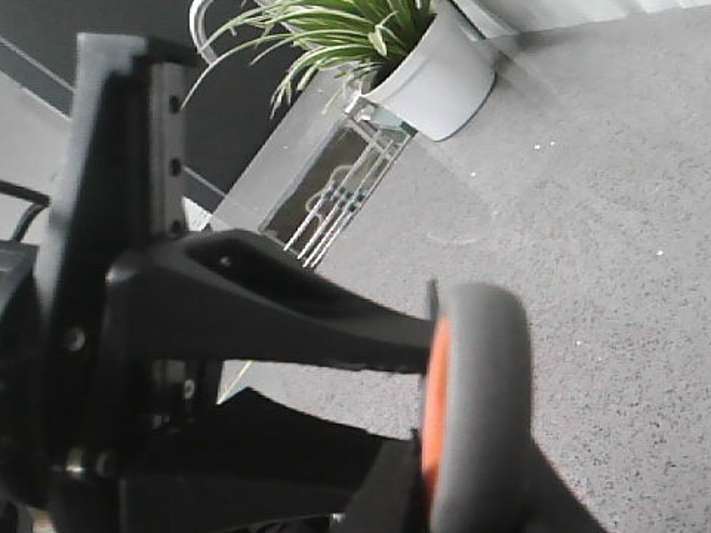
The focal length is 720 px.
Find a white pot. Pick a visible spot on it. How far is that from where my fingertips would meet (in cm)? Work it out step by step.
Where the fingertips would meet: pixel (464, 490), depth ≈ 11.7 cm
White pot: pixel (440, 86), depth ≈ 104.5 cm
Forward = object depth - fingertip depth = 104.5 - 11.7 = 92.8 cm
Right of the fingertips ≈ -2.9 cm
Down from the fingertips ≈ -33.0 cm
Distance = √(forward² + right² + down²) = √(92.8² + (-2.9)² + (-33.0)²) = 98.5 cm
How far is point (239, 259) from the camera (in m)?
0.203
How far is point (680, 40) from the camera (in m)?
0.751
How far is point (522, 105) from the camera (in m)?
0.963
